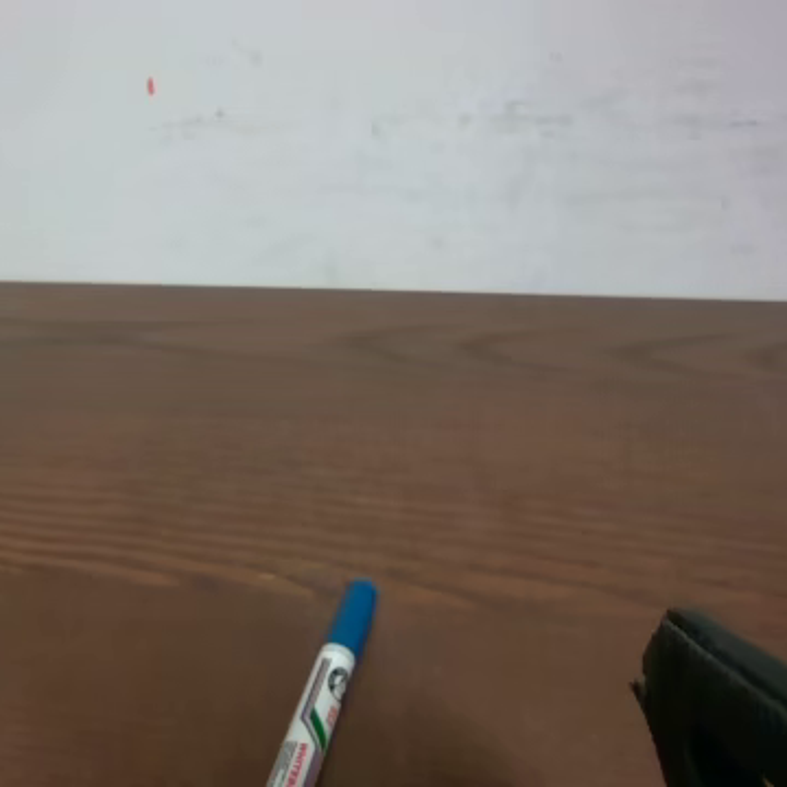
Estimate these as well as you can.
(1) In this picture, the blue cap at x=348, y=635 is left of the gripper or right?
Solution: Right
(2) Calculate the gripper-frame translation, excluding approach, that aligns the gripper with the blue marker at x=318, y=709. Use cm.
Solution: Right 0.4 cm, then down 14.3 cm
(3) How far forward until the jaws are level with the blue marker at x=318, y=709 in cm?
Solution: 10.9 cm
(4) fingertips to the blue cap at x=348, y=635, forward component along the gripper's axis only in cm?
Solution: 14.4 cm
